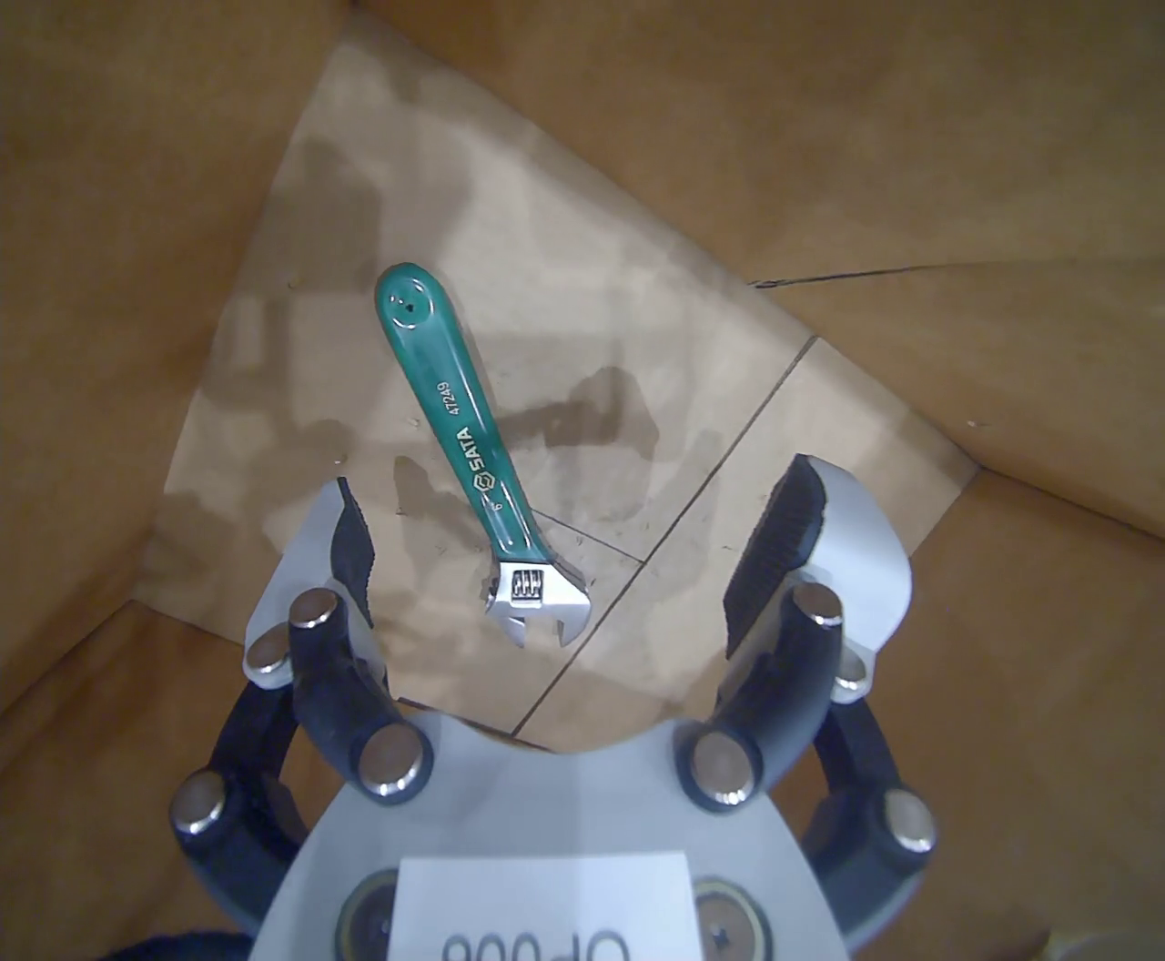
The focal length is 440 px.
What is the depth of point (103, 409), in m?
0.12
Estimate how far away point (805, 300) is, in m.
0.14
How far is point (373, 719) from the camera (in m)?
0.06
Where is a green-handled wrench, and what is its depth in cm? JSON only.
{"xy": [531, 581], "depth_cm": 18.0}
